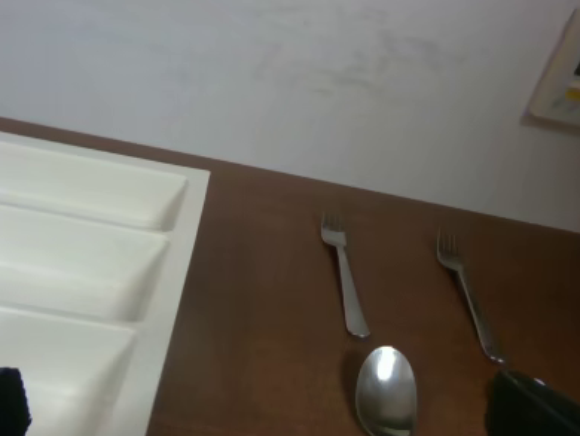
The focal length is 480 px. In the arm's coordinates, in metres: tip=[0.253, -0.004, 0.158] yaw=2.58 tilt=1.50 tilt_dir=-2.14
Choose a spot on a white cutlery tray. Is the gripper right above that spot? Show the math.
White cutlery tray: at (177, 270)
Where the gripper would land: below the picture
Gap right in the picture ≈ -0.028 m
Gap up in the picture ≈ 0.194 m
Picture right, in the arm's axes = (cos(yaw), sin(yaw)) = (cos(2.58), sin(2.58)) = (-0.846, 0.533)
Picture up, in the arm's axes = (-sin(yaw), cos(yaw)) = (-0.533, -0.846)
Move = gap right · picture right + gap up · picture up = -0.028 · (-0.846, 0.533) + 0.194 · (-0.533, -0.846) = (-0.080, -0.179) m
Target = tip + move = (0.253, -0.004) + (-0.080, -0.179) = (0.173, -0.183) m
Distance to move = √((-0.080)² + (-0.179)²) = 0.196 m
Lined up (within 0.02 m)? 0.196 ≥ 0.02, so no
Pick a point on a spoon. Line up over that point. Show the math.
Spoon: at (387, 395)
Where the gripper would land: below the picture
Gap right in the picture ≈ 0.116 m
Gap up in the picture ≈ 0.145 m
Picture right, in the arm's axes = (cos(yaw), sin(yaw)) = (cos(2.58), sin(2.58)) = (-0.846, 0.533)
Picture up, in the arm's axes = (-sin(yaw), cos(yaw)) = (-0.533, -0.846)
Move = gap right · picture right + gap up · picture up = 0.116 · (-0.846, 0.533) + 0.145 · (-0.533, -0.846) = (-0.175, -0.061) m
Target = tip + move = (0.253, -0.004) + (-0.175, -0.061) = (0.078, -0.065) m
Distance to move = √((-0.175)² + (-0.061)²) = 0.185 m
Already lined up (within 0.02 m)? 0.185 ≥ 0.02, so no
